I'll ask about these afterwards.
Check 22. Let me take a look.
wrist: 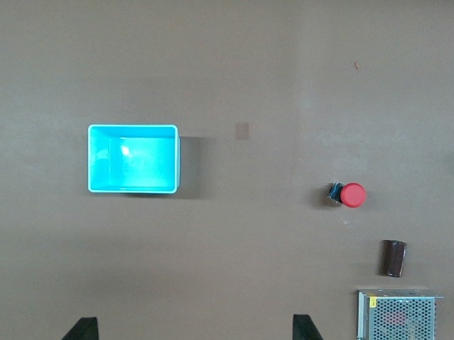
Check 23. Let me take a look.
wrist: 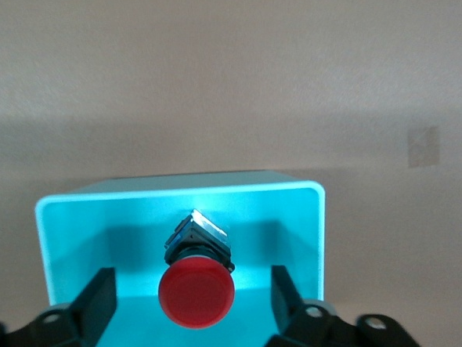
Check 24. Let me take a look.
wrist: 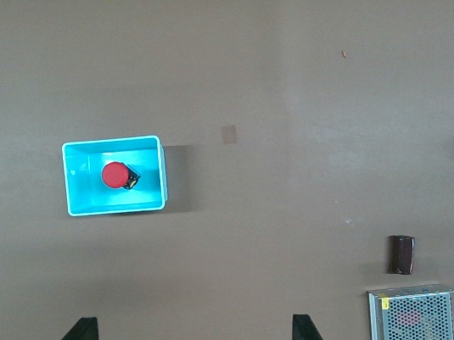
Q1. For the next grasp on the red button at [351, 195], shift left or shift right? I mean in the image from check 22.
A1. right

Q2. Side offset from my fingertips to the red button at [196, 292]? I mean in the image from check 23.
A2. 0.002 meters right

